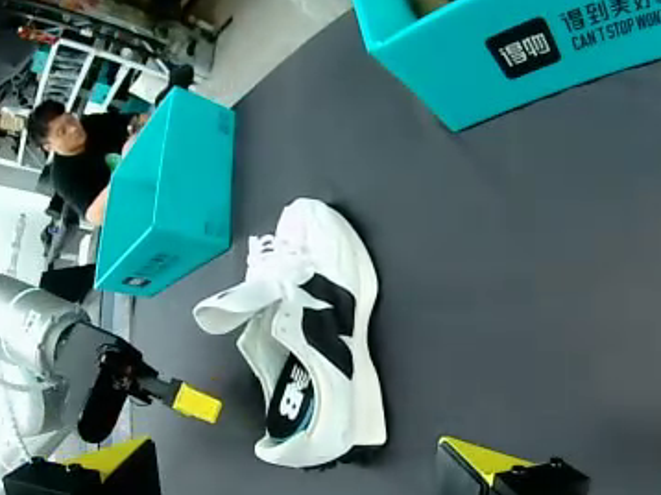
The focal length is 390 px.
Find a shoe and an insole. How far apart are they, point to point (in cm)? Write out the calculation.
Shoe: at (303, 301), depth ≈ 35.9 cm
Insole: at (292, 403), depth ≈ 34.8 cm
Gap across the image ≈ 9.4 cm
Depth gap = 35.9 - 34.8 = 1.1 cm
Total distance = √(gap across the image² + depth gap²) = √(9.4² + 1.1²) = 9.5 cm
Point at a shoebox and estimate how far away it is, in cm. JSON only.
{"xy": [534, 15], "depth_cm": 18.6}
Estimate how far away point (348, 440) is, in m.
0.343
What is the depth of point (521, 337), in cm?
27.7
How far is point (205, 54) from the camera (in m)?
2.886
